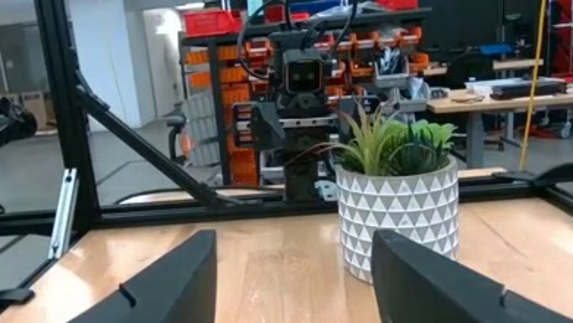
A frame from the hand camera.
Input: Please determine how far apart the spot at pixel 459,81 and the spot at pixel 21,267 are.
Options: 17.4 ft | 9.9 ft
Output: 9.9 ft
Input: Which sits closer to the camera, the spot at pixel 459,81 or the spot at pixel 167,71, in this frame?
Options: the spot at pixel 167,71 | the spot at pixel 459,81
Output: the spot at pixel 459,81
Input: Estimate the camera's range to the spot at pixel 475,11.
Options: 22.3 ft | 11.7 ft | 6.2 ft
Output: 11.7 ft
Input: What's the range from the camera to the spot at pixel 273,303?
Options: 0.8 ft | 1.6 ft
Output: 1.6 ft
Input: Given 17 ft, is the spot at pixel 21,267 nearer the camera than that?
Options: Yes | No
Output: Yes
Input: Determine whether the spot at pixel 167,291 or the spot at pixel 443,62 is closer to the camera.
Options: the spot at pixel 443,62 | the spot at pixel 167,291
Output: the spot at pixel 167,291
